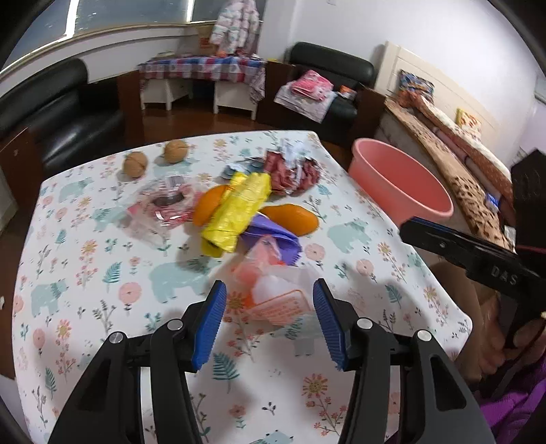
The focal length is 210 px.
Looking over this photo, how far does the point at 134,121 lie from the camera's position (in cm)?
91.1

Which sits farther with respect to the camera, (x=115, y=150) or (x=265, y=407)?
(x=115, y=150)

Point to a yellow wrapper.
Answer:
(239, 208)

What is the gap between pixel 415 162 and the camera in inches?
14.61

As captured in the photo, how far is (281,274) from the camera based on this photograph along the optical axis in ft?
0.477

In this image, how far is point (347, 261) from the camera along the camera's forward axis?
211 millimetres

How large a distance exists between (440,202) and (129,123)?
4.565 feet

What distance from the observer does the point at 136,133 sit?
38.46 inches

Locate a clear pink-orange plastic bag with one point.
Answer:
(273,290)

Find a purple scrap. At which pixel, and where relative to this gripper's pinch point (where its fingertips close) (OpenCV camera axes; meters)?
(279, 238), offset (0.007, -0.029, 0.052)

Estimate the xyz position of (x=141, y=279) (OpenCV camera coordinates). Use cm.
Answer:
(-11.6, 4.2, 15.8)

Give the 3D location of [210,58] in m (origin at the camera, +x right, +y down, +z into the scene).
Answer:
(-0.486, -1.379, 1.206)

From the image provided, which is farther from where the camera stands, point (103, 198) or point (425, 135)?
point (425, 135)

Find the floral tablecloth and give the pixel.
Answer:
(102, 260)

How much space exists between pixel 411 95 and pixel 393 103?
210 millimetres

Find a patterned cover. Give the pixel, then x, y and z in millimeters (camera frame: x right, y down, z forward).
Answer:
(443, 155), at (730, -325, 626)

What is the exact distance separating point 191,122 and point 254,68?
2.178 ft

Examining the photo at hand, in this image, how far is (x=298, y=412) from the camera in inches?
4.36

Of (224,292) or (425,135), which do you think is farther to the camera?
(425,135)

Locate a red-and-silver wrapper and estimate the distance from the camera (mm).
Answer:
[293, 167], 252 mm

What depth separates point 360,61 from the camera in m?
1.349

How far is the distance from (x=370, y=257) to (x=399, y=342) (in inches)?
6.45

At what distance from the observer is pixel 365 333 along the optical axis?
0.069m
